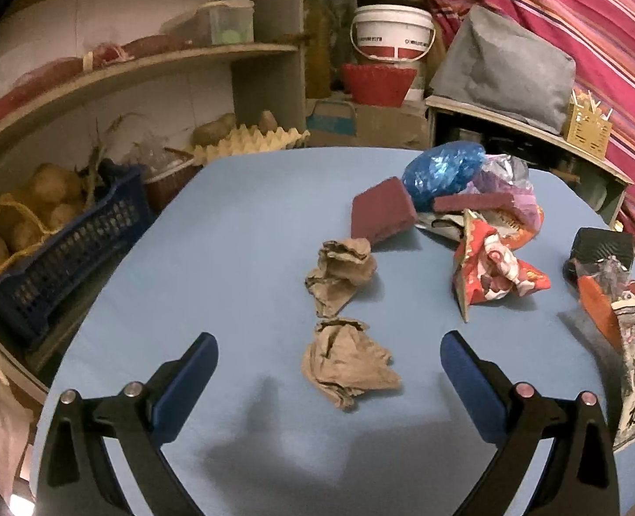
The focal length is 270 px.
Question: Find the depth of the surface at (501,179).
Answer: approx. 0.235 m

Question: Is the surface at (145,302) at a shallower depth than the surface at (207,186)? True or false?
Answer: true

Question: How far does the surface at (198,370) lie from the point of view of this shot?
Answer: approx. 0.089 m

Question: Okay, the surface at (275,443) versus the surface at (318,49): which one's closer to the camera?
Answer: the surface at (275,443)

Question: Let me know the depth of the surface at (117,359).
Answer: approx. 0.158 m

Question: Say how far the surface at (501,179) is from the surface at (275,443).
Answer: approx. 0.313 m

